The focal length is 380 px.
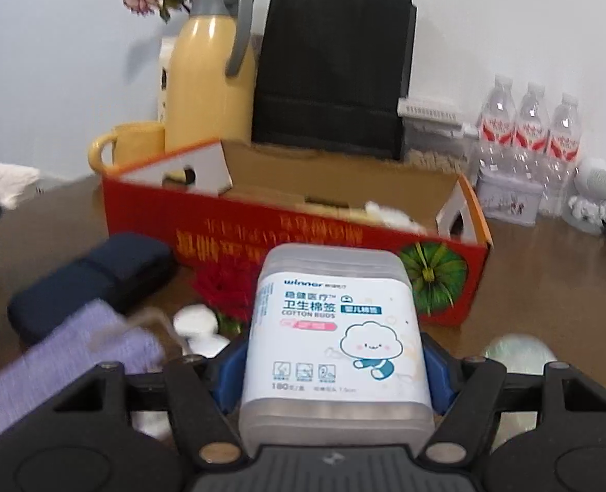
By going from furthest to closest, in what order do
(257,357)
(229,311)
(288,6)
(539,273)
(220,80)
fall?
1. (288,6)
2. (220,80)
3. (539,273)
4. (229,311)
5. (257,357)

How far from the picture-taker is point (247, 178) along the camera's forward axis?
516 millimetres

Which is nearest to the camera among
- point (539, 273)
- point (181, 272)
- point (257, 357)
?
point (257, 357)

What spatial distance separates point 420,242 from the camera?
245 mm

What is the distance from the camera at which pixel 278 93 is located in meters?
0.62

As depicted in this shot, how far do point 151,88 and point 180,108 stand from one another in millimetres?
405

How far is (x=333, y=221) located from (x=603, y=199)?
22.30 inches

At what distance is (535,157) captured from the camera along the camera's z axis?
21.58 inches

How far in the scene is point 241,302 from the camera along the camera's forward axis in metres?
0.24

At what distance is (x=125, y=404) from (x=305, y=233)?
0.20 m

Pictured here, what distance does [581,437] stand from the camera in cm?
4.8

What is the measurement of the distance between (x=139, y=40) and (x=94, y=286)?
82.3cm

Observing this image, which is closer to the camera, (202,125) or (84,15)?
(202,125)

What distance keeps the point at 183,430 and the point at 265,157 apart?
18.12 inches

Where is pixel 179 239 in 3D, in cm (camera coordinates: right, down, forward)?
(-10.2, -0.5, 30.7)

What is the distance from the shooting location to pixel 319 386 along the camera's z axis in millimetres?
99

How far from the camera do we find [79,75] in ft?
2.96

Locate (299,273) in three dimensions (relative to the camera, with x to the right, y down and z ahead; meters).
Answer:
(-0.001, 0.010, 0.135)

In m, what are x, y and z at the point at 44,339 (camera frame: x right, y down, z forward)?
(-0.154, 0.054, 0.185)

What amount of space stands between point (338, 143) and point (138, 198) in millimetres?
381

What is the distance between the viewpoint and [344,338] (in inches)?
4.39

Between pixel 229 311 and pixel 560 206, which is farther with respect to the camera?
pixel 560 206

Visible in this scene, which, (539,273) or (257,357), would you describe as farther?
(539,273)
